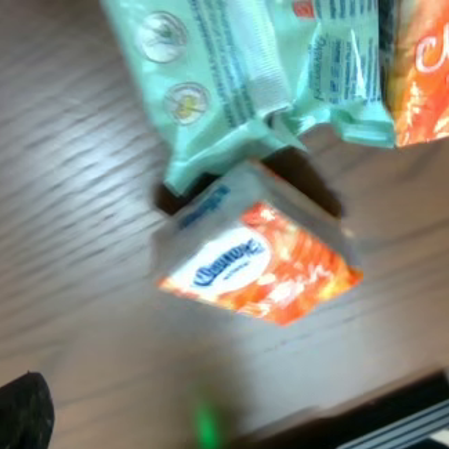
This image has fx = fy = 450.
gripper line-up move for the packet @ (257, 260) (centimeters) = 0.5 to the left; 0.2 up
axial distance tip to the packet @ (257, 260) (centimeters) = 6.8
